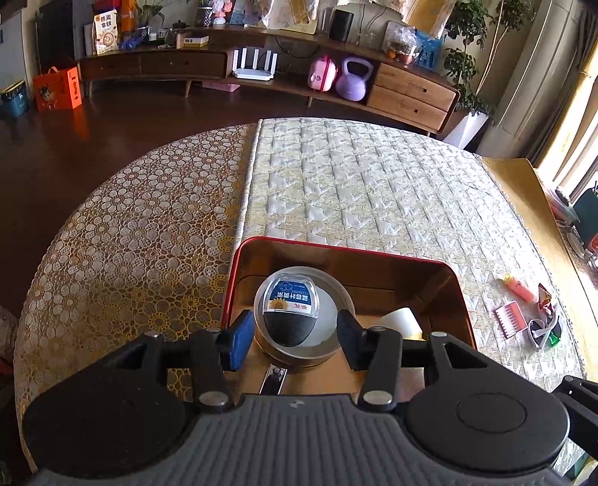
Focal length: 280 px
> Who's closer to the camera, pixel (284, 119) or pixel (102, 146)? Tell me briefly.
Between pixel (284, 119) and pixel (102, 146), the one more in the foreground is pixel (284, 119).
> Find the real distance, not the image one, between pixel (113, 263) and pixel (284, 119). Tell me briefly.
The distance of pixel (113, 263) from pixel (284, 119) is about 36.2 centimeters.
> depth from camera for pixel (94, 294)
Tell me briefly.
In camera coordinates, pixel (94, 294) has a depth of 20.9 centimeters.
> Could you estimate how far pixel (292, 75) is from the camera? Tell me briefly.
Pixel (292, 75) sits 155.7 centimeters from the camera.
> depth check: pixel (263, 82) vs pixel (113, 263), which is farther
Tell me briefly.
Between pixel (263, 82) and pixel (113, 263), the one lying at greater depth is pixel (263, 82).
